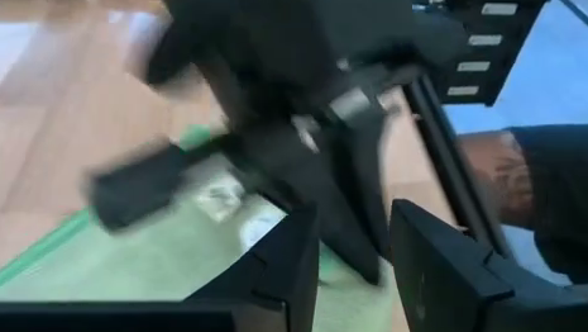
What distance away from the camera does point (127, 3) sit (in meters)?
0.443

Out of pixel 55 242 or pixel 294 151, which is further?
pixel 55 242

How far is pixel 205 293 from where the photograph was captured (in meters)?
0.062

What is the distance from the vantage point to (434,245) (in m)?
0.078

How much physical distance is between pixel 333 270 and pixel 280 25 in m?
0.151

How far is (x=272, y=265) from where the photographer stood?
0.070 meters

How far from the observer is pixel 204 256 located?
24.8 cm

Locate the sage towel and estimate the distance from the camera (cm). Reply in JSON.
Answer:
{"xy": [159, 276], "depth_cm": 23.8}

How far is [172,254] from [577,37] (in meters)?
2.019

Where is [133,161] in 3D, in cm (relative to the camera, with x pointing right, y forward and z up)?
(-5.8, 15.0, 0.2)

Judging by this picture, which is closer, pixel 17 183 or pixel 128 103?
pixel 17 183

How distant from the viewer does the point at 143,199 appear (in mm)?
144

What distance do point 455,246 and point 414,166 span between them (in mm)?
232

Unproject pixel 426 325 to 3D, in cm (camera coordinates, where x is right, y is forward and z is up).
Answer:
(2.6, 7.9, -3.1)

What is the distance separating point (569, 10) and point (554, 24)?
0.209m

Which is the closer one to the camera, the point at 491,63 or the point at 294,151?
the point at 294,151

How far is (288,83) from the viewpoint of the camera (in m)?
0.163

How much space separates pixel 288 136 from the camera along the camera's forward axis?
0.168 metres
